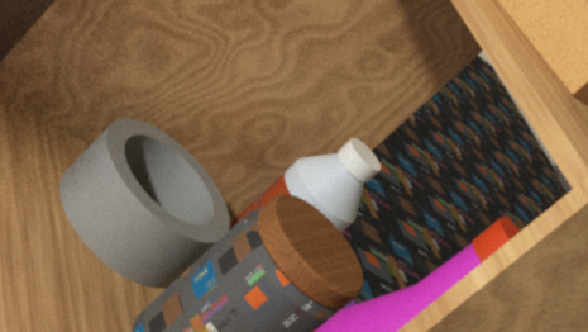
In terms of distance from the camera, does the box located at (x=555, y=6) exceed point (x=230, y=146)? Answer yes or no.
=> no
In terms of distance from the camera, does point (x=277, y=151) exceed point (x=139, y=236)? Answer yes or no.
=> yes
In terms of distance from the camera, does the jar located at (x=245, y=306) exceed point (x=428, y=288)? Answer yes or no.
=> yes
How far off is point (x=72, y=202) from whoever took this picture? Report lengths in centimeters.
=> about 67.8 cm
